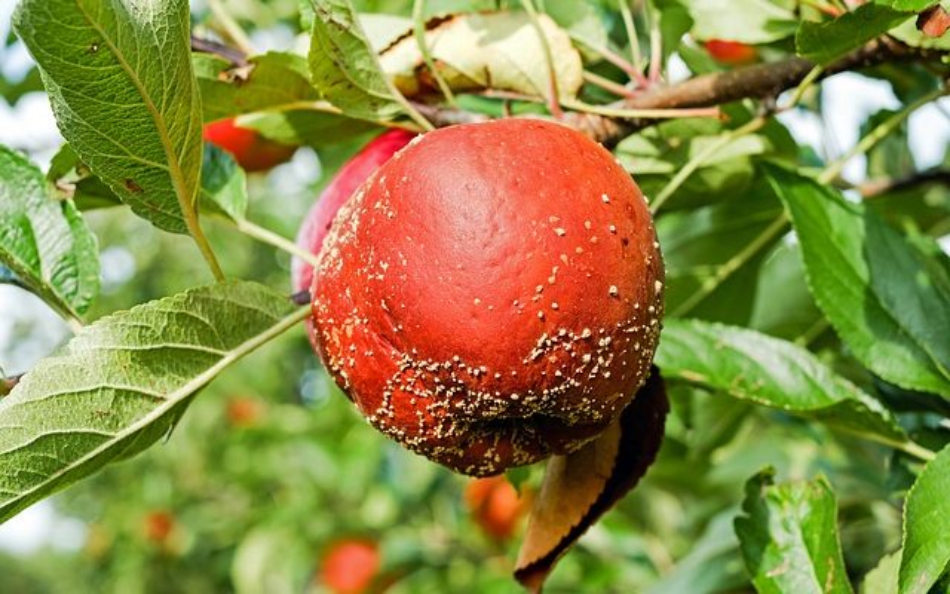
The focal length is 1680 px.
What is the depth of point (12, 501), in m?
0.319
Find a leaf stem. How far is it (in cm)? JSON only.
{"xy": [641, 112], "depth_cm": 36.8}
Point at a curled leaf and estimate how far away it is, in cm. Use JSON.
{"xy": [590, 483], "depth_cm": 36.0}
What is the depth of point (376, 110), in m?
0.370
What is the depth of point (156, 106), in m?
0.329
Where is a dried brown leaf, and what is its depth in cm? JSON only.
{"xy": [486, 55], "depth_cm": 38.6}
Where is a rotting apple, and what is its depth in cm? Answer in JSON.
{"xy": [490, 294], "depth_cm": 30.7}
